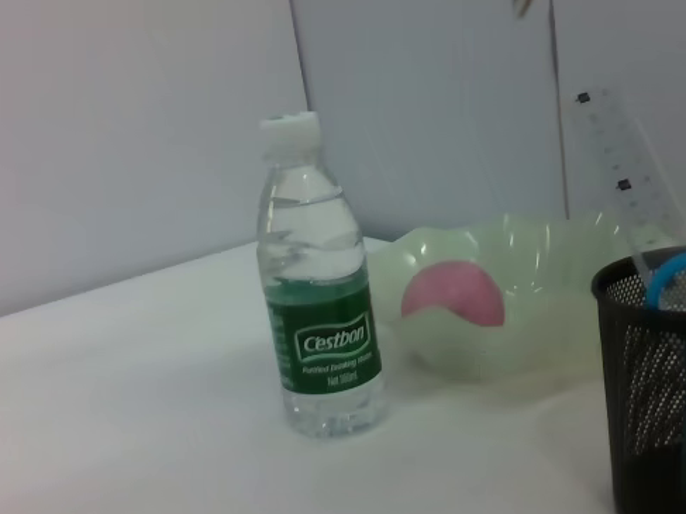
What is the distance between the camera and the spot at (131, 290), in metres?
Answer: Seen from the camera, the spot at (131, 290) lies at a depth of 0.848 m.
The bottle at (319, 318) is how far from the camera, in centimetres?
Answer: The bottle at (319, 318) appears at a camera distance of 45.4 cm.
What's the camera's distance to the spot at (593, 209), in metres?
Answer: The spot at (593, 209) lies at roughly 0.644 m from the camera.
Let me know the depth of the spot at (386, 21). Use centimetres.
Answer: The camera sees the spot at (386, 21) at a depth of 80.3 cm.
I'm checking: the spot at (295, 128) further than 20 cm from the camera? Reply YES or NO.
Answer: YES.
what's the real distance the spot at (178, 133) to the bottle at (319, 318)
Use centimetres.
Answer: The estimated distance from the bottle at (319, 318) to the spot at (178, 133) is 50.0 cm.
